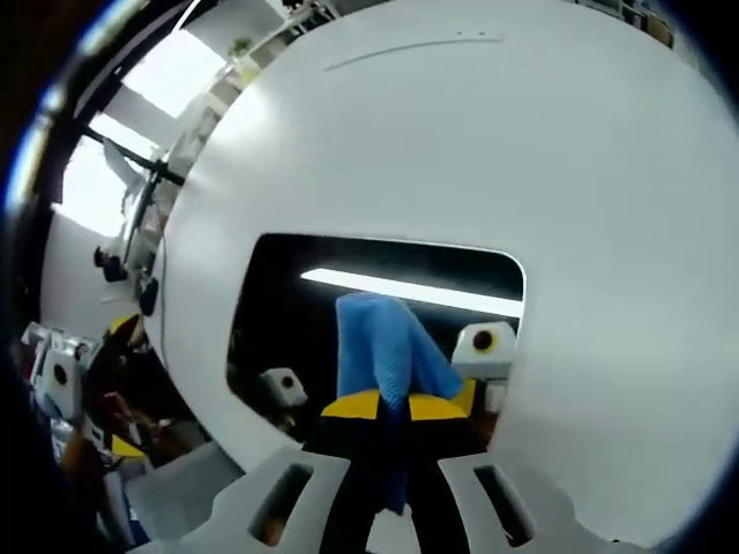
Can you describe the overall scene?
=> A gripper with yellow-tipped fingers is holding a blue cloth over a shiny dark panel set in a large white surface. The panel reflects a bright strip of light and parts of the equipment. Bright windows and a cluttered room are visible at the left edge.
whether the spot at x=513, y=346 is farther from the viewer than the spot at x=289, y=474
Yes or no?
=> Yes.
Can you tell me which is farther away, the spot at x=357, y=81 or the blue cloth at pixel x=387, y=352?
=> The spot at x=357, y=81.
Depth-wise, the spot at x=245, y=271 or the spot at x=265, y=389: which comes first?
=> The spot at x=265, y=389.
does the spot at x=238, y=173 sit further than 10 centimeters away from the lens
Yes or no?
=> Yes.
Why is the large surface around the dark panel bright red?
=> It isn't red; it's white.
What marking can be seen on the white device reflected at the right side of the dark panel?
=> It has a dark round spot with a yellowish center.
